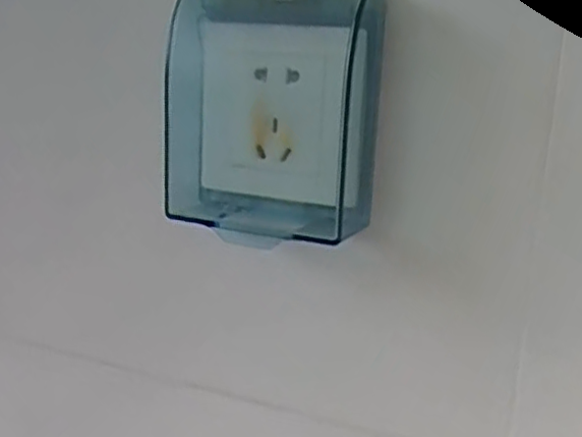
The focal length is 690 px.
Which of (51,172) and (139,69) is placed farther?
(139,69)

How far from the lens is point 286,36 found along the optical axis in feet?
1.092

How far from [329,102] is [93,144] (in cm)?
16.5

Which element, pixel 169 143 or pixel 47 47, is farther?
pixel 169 143

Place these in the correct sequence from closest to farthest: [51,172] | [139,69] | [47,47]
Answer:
1. [47,47]
2. [51,172]
3. [139,69]

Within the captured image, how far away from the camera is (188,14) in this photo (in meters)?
0.343

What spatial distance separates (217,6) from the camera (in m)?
0.347

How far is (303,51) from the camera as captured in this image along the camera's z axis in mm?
329

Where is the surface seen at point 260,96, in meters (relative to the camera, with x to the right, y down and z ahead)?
(-0.015, -0.060, 0.340)

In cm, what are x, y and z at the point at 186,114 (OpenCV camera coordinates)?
(-5.3, -5.3, 35.2)

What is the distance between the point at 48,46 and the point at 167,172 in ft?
0.259

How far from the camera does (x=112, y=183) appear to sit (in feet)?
1.555

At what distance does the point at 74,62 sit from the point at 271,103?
4.11 inches

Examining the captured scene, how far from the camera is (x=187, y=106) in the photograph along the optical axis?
351 millimetres

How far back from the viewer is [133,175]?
50.0cm

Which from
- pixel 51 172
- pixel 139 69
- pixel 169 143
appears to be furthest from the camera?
pixel 139 69

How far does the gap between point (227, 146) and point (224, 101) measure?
0.025 meters

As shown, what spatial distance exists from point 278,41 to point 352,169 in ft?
0.237

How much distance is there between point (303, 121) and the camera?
336 millimetres

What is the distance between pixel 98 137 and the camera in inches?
16.80

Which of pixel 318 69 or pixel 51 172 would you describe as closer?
pixel 318 69

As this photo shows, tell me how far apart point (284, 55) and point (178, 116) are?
2.40 inches

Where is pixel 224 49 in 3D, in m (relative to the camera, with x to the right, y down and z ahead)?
(-0.034, -0.086, 0.350)
